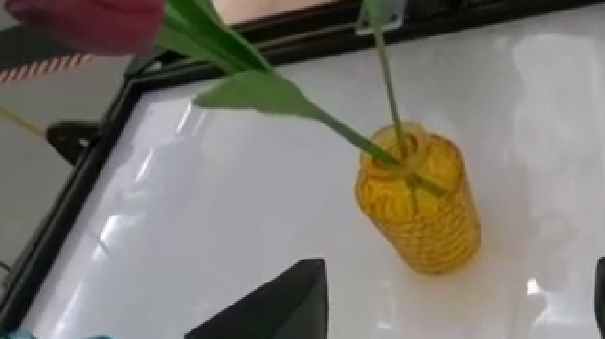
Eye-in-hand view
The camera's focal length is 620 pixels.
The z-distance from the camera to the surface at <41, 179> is 257.4 cm.
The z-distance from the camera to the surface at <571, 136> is 45.1 cm.
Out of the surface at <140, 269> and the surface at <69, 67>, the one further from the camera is the surface at <69, 67>.
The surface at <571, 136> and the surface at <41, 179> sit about 243.7 cm from each other.
